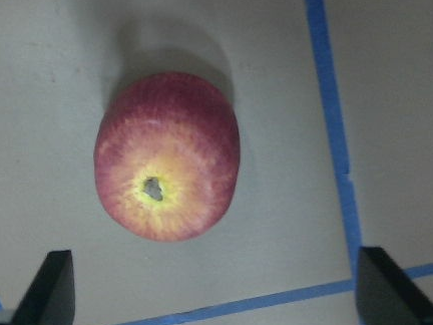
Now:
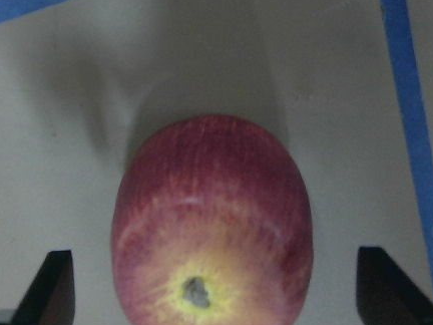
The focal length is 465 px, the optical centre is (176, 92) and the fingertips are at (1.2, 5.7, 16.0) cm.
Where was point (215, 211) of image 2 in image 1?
[168, 129]
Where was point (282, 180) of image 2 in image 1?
[218, 115]
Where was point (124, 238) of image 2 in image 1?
[104, 146]
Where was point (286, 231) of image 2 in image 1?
[216, 147]
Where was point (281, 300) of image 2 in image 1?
[210, 194]
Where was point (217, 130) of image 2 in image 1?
[175, 80]
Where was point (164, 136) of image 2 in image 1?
[137, 84]
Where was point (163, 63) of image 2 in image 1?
[140, 31]
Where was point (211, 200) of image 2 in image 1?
[166, 121]
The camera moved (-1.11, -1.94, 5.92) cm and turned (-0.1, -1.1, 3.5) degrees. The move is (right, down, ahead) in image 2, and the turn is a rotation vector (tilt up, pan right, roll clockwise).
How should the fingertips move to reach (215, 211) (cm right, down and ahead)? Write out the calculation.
Same point in image 1: (168, 129)
Lens distortion: small
Without the rotation = (168, 129) rotated by (0.1, 1.1, -3.5) degrees = (179, 128)
Disparity in y = 128 - 211 = -83 px
Pixels from centre = 128 - 92 = 36 px
Depth = (focal length × move down - pixels from centre × move ahead) / disparity = (465 × (-1.94) - 36 × 5.92) / (-83) = (-902.1 - 213.12) / (-83) = -1115.22 / (-83) = 13.4 cm
Right of the camera = (x - centre x) × depth / focal length = (215 - 176) × 13.4 / 465 = 1.1 cm
Down from the camera = (y - centre y) × depth / focal length = (211 - 92) × 13.4 / 465 = 3.4 cm
Offset = (right, down, depth) - fingertips = (1.1, 3.4, 13.4) - (1.2, 5.7, 16.0) = (-0.1, -2.3, -2.6) cm
Between the fingers? no
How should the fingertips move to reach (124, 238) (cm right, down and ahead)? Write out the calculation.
Same point in image 1: (104, 146)
Lens distortion: small
Without the rotation = (104, 146) rotated by (0.1, 1.1, -3.5) degrees = (117, 149)
Disparity in y = 149 - 238 = -89 px
Pixels from centre = 149 - 92 = 57 px
Depth = (focal length × move down - pixels from centre × move ahead) / disparity = (465 × (-1.94) - 57 × 5.92) / (-89) = (-902.1 - 337.44) / (-89) = -1239.54 / (-89) = 13.9 cm
Right of the camera = (x - centre x) × depth / focal length = (124 - 176) × 13.9 / 465 = -1.6 cm
Down from the camera = (y - centre y) × depth / focal length = (238 - 92) × 13.9 / 465 = 4.4 cm
Offset = (right, down, depth) - fingertips = (-1.6, 4.4, 13.9) - (1.2, 5.7, 16.0) = (-2.8, -1.3, -2.1) cm
Between the fingers? maybe
